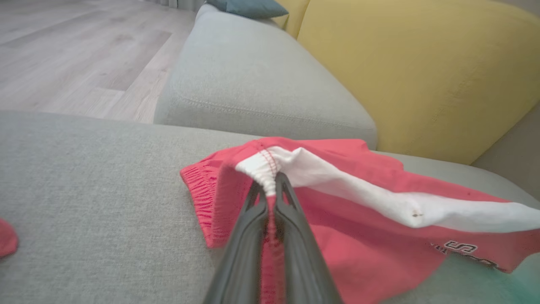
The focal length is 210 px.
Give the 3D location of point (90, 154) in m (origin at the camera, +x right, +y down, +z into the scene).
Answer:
(-0.177, -0.007, 0.198)

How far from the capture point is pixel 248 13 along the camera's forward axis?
49.41 inches

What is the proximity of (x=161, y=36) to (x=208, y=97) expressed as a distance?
5.763 ft

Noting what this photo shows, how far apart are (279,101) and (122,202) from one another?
1.234 feet

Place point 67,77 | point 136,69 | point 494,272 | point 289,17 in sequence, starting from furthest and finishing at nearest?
point 289,17, point 136,69, point 67,77, point 494,272

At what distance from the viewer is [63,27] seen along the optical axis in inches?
52.29

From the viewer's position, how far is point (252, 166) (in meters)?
0.092

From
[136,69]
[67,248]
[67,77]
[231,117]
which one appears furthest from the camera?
[136,69]

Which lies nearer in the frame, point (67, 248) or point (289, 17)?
point (67, 248)

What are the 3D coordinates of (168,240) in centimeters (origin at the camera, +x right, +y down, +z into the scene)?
(-7.5, 5.9, 15.1)

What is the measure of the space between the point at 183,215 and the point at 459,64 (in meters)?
0.607

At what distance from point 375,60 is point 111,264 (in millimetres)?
789

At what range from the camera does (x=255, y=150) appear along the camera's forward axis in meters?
0.097

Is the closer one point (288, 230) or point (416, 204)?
point (288, 230)

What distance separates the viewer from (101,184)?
0.569 ft

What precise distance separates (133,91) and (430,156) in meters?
1.210

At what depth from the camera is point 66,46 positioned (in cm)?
113.4

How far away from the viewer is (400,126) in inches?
21.81

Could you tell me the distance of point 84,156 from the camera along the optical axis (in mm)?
193

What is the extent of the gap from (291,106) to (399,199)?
366mm

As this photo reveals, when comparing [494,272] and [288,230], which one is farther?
[494,272]

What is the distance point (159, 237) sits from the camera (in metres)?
0.151

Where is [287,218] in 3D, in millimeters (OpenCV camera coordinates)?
(6, 21, 75)
